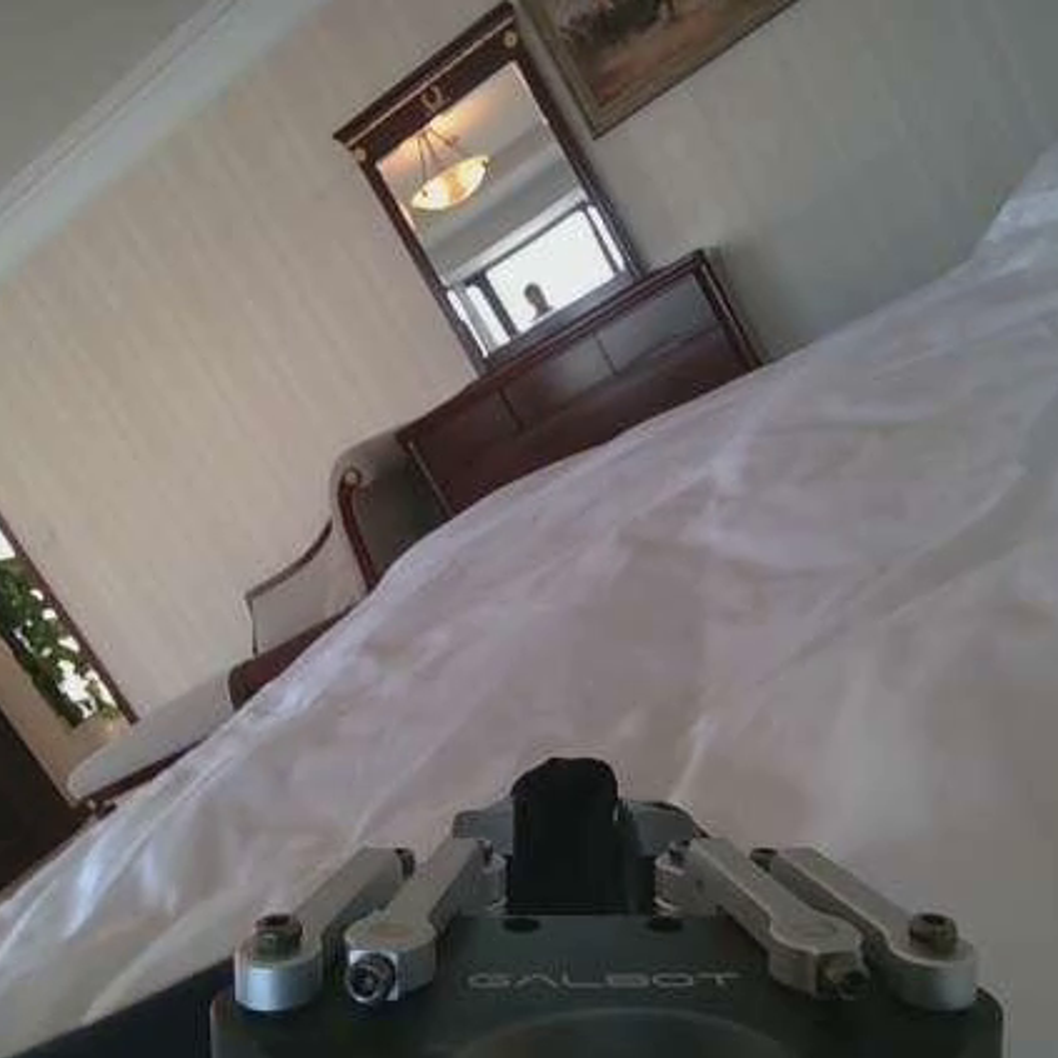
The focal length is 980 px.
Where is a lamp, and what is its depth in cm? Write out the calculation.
Location: (451, 186)
Opposite edges: (448, 208), (453, 138)
Apparent span = √((453 − 448)² + (208 − 138)²) = 70 px
True span ≈ 22.9 cm
Distance = focal length × true span / apparent span = 980 × 22.9 / 70 = 320.6 cm
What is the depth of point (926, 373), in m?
0.716
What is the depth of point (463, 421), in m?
3.246
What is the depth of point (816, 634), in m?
0.429
